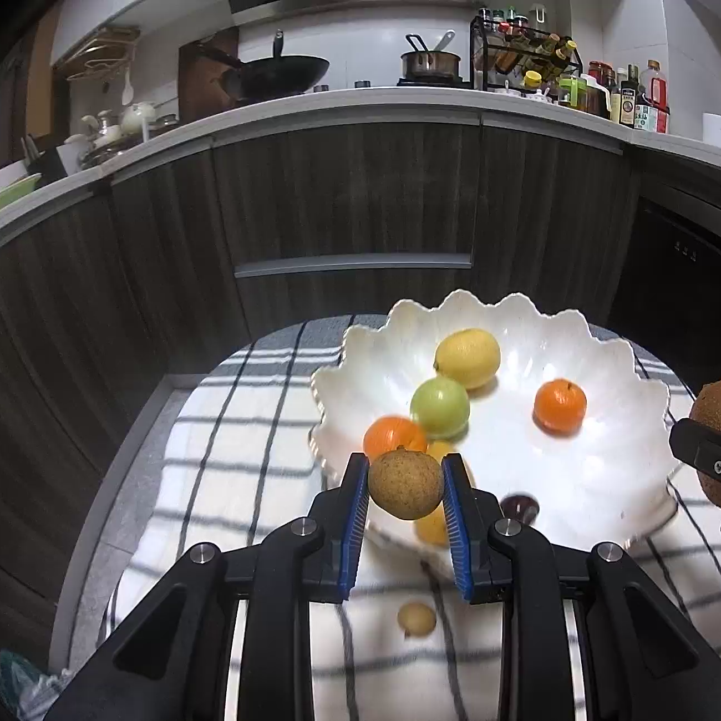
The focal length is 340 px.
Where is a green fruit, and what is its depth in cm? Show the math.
Pixel: (441, 404)
Edge pixels: (410, 407), (469, 407)
Size in pixels = 469 - 410 = 59 px
Actual size ~ 4.5 cm
Distance = focal length * actual size / size in pixels = 340 * 4.5 / 59 = 25.9 cm
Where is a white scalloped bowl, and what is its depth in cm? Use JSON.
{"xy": [598, 484], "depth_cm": 23.0}
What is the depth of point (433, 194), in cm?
66.0
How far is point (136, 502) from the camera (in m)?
0.684
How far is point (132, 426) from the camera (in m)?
0.783
